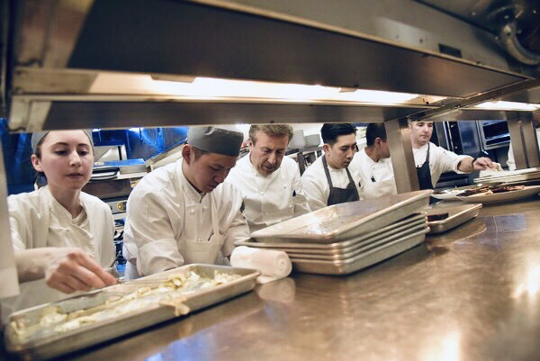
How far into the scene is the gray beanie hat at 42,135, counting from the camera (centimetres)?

about 129 centimetres

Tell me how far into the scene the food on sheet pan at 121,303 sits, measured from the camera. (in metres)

about 0.70 metres

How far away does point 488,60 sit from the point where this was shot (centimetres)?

about 89 centimetres

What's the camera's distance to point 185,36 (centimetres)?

about 61 centimetres

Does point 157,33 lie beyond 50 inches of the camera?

no

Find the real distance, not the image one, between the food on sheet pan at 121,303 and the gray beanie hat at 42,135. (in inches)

about 32 inches

